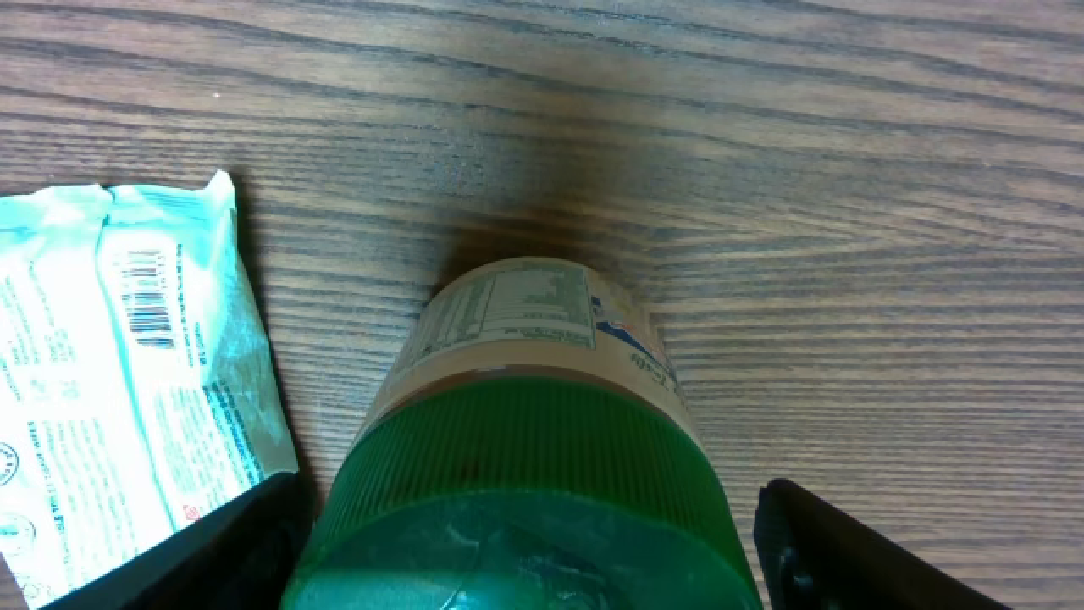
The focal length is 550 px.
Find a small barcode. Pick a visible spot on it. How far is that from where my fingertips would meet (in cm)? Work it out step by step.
Where the fingertips would meet: at (536, 504), depth ≈ 9.5 cm
Small barcode: at (144, 263), depth ≈ 12.4 cm
Ahead = object depth - fingertip depth = 12.4 - 9.5 = 2.9 cm
Right of the fingertips ≈ -8.9 cm
Down from the fingertips ≈ -4.4 cm
Distance = √(ahead² + right² + down²) = √(2.9² + (-8.9)² + (-4.4)²) = 10.3 cm
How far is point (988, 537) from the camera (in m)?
0.17
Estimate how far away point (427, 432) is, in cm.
7.1
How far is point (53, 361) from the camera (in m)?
0.13
